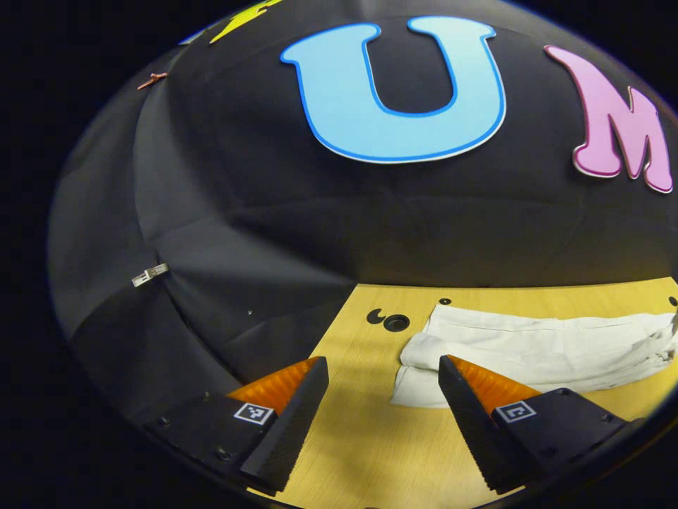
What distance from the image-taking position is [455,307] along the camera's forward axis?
1.352 feet

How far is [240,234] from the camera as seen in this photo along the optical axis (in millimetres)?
512

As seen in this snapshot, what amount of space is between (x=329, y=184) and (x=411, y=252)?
0.21m

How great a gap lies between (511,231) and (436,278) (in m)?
0.21

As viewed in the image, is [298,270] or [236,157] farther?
[298,270]

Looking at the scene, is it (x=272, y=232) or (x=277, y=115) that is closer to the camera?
(x=277, y=115)

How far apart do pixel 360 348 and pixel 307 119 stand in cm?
45.6

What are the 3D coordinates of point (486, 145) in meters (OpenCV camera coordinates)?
(0.188, -0.170, 0.222)

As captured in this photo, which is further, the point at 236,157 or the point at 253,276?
the point at 253,276

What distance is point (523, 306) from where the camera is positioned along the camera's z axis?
350 mm

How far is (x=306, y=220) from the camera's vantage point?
1.457ft

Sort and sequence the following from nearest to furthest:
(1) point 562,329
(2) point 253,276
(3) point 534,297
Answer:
1. (1) point 562,329
2. (3) point 534,297
3. (2) point 253,276

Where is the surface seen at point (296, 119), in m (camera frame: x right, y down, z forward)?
(-0.082, -0.249, 0.305)

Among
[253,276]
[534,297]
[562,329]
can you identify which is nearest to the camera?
[562,329]

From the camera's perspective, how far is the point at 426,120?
235mm

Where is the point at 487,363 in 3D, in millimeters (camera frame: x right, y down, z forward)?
(224, 199, 258)

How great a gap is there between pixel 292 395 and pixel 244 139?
18.06 inches

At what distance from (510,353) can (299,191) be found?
0.49m

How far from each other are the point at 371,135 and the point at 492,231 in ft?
0.86

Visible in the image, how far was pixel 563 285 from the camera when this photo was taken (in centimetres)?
31.1

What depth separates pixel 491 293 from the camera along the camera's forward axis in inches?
16.51

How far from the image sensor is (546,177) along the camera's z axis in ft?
0.67

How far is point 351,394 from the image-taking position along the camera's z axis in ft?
0.95
